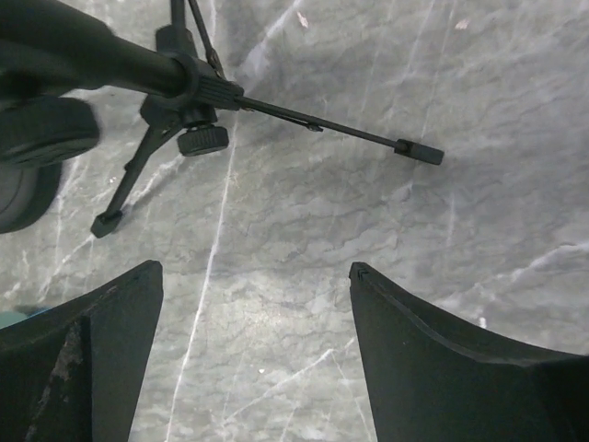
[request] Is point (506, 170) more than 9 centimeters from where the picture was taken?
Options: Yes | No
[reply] Yes
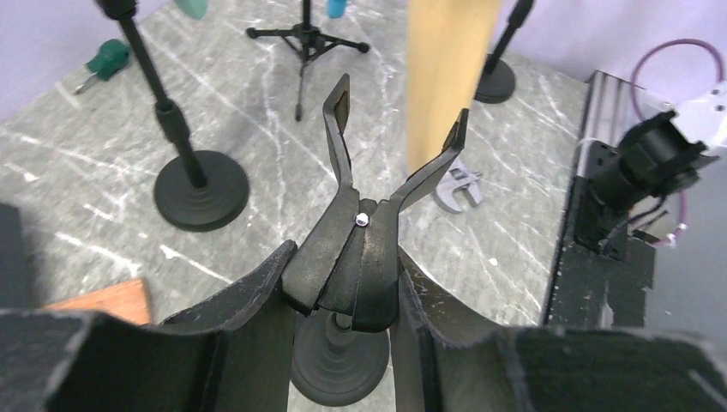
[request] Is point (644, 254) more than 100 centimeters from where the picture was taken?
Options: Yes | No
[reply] No
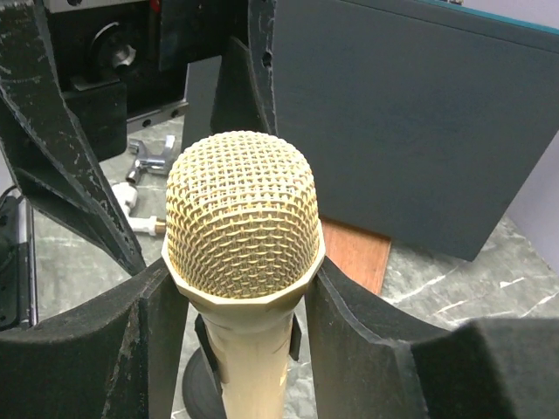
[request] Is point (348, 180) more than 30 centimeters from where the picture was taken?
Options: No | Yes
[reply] Yes
